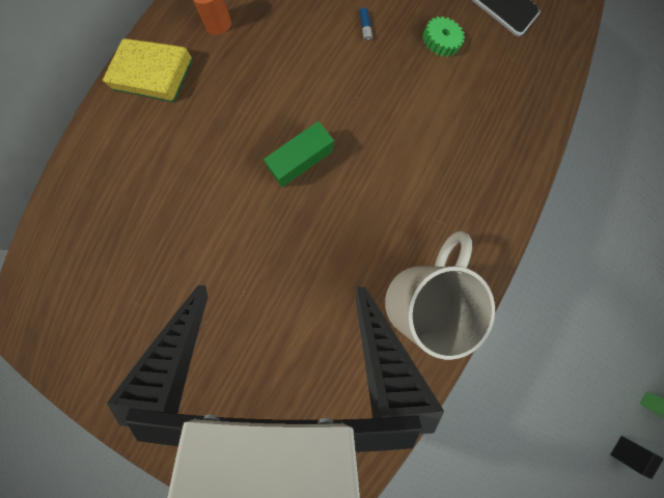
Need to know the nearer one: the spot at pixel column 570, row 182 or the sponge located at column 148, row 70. The sponge located at column 148, row 70.
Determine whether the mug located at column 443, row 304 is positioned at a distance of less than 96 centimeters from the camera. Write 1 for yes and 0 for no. 1
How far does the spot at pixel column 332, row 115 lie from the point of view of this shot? ~40.8 centimeters.
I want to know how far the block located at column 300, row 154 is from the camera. ~36.5 centimeters.
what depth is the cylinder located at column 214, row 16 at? ~36.8 centimeters.
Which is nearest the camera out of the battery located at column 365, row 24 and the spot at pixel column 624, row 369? The battery located at column 365, row 24.
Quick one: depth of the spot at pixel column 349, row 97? ~41.0 centimeters.
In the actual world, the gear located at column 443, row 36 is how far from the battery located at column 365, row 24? ~9.3 centimeters.
